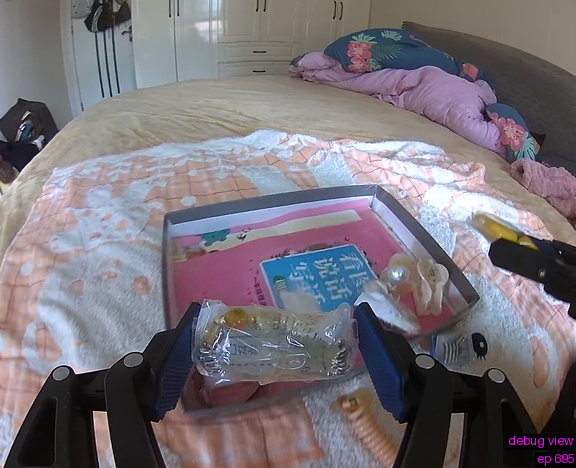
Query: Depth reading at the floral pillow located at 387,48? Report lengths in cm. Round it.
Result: 100cm
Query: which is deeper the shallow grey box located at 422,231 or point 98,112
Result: point 98,112
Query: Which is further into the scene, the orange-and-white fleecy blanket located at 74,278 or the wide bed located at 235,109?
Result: the wide bed
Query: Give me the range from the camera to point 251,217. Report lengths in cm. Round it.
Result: 34cm
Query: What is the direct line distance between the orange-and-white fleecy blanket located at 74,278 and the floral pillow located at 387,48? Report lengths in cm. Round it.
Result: 143cm
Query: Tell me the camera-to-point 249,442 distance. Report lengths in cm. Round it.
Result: 15cm
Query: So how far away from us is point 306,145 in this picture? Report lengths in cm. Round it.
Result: 52cm
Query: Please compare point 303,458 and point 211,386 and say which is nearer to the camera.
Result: point 303,458
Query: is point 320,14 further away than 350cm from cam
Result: no
